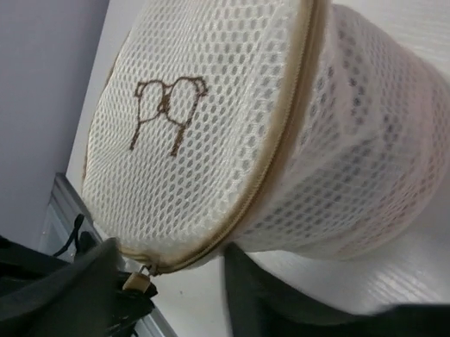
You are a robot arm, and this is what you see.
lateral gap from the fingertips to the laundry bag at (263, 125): right by 33 mm
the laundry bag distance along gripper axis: 11 mm
